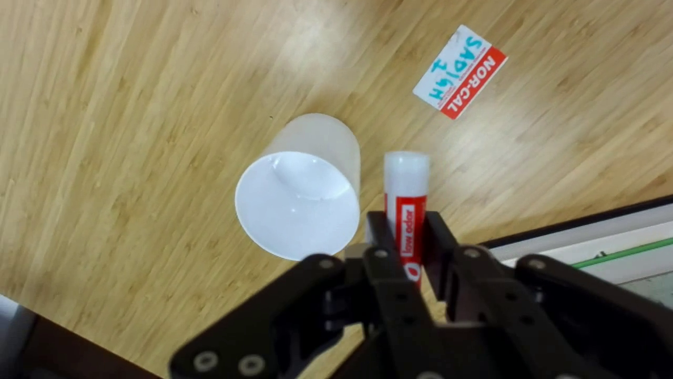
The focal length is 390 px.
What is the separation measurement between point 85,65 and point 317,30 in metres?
0.174

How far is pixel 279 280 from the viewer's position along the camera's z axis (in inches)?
4.39

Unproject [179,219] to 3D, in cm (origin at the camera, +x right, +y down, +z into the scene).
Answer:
(-13.9, 2.5, 34.3)

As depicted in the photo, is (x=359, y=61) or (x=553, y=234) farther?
(x=553, y=234)

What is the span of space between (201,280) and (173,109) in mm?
170

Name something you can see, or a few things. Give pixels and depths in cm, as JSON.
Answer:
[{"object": "NOR-CAL label", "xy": [460, 71], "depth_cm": 25.9}]

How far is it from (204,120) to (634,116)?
30.4cm

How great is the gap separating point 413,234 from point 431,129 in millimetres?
142

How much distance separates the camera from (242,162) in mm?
310

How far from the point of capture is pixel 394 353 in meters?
0.076

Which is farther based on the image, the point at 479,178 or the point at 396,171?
the point at 479,178

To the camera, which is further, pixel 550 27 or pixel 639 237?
pixel 639 237

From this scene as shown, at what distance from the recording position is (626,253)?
0.885 ft

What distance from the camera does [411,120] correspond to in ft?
0.915

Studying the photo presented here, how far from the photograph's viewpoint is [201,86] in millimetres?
282

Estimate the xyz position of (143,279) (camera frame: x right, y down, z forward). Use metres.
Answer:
(-0.191, 0.088, 0.383)

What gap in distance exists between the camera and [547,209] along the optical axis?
0.300 metres

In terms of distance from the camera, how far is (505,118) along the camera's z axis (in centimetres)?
27.1
